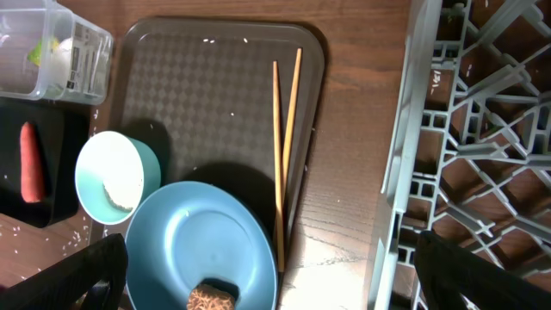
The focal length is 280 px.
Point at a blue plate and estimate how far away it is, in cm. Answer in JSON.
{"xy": [198, 242], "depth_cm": 36.3}
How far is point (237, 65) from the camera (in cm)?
35.0
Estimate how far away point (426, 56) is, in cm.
19.2
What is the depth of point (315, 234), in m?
0.318
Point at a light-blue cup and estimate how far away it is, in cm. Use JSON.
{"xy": [115, 154], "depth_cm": 38.7}
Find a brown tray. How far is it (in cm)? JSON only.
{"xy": [192, 98], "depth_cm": 37.2}
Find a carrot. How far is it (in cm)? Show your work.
Position in the image: (33, 192)
Opposite edges: (26, 122), (34, 202)
Size in the image = √((34 − 26)² + (202 − 122)²) = 80 px
Physical size ≈ 13.9 cm
Distance from the camera = focal length × physical size / size in the image = 280 × 13.9 / 80 = 48.6 cm
